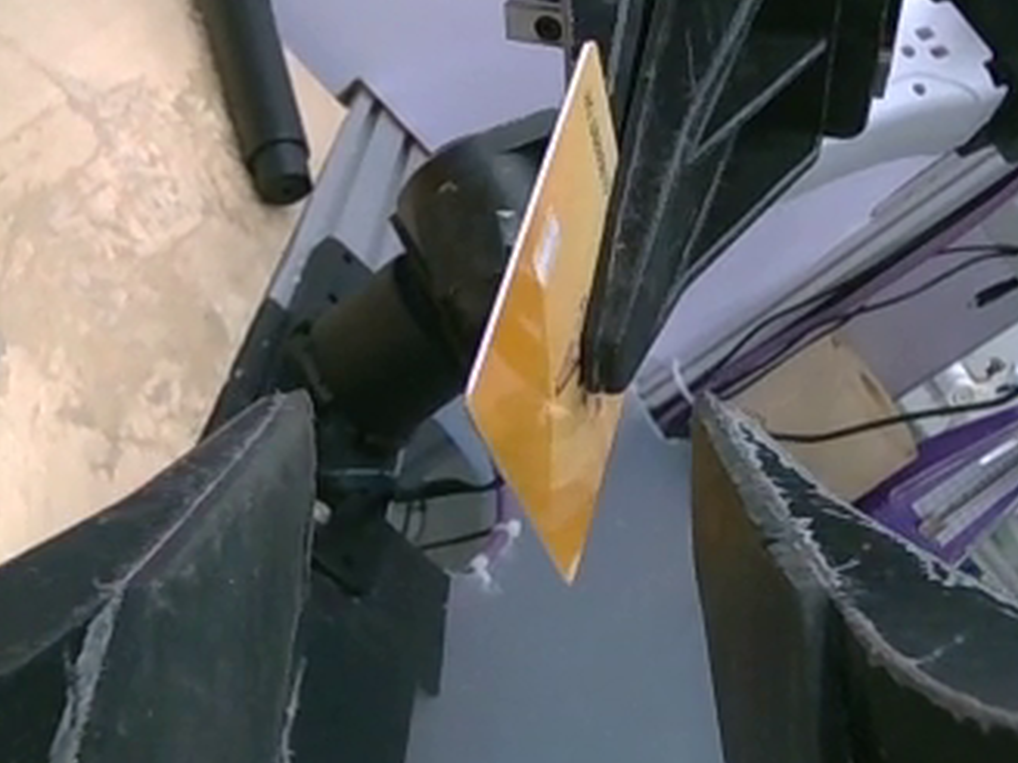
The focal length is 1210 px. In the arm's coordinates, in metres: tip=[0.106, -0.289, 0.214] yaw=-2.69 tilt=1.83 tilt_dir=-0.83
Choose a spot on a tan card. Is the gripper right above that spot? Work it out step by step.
Tan card: at (547, 429)
Spot straight below the gripper: (496, 429)
Gap right in the picture ~ 0.012 m
Gap up in the picture ~ 0.016 m
Picture right, in the arm's axes = (cos(yaw), sin(yaw)) = (cos(-2.69), sin(-2.69)) = (-0.900, -0.436)
Picture up, in the arm's axes = (-sin(yaw), cos(yaw)) = (0.436, -0.900)
Move = gap right * picture right + gap up * picture up = 0.012 * (-0.900, -0.436) + 0.016 * (0.436, -0.900) = (-0.004, -0.020) m
Target = tip + move = (0.106, -0.289) + (-0.004, -0.020) = (0.102, -0.309) m
Distance to move = sqrt((-0.004)**2 + (-0.020)**2) = 0.02040 m
Lined up (within 0.02 m)? 0.02040 >= 0.02, so no
